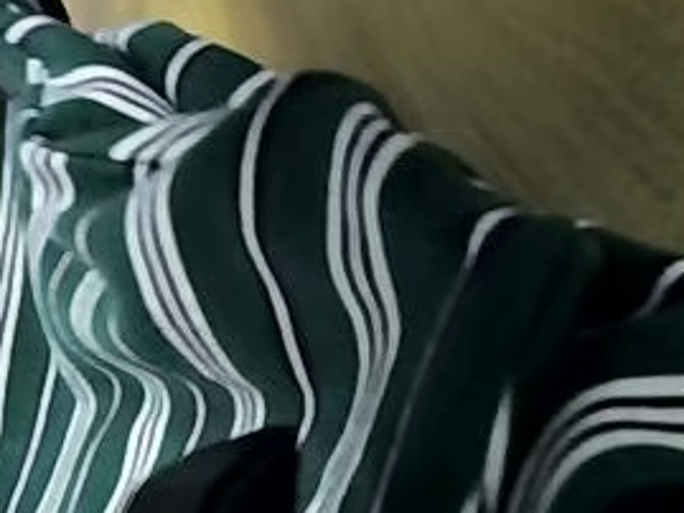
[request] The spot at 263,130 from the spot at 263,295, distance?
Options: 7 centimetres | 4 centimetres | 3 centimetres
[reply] 3 centimetres
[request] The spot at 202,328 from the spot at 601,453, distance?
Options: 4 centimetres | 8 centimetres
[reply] 8 centimetres
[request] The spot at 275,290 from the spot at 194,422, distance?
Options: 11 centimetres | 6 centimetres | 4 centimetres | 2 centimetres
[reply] 4 centimetres
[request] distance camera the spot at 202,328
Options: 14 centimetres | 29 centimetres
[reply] 14 centimetres
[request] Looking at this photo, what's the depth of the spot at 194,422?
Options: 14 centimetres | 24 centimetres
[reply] 14 centimetres
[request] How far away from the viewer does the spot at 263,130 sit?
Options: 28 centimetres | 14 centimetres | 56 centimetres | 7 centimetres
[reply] 14 centimetres
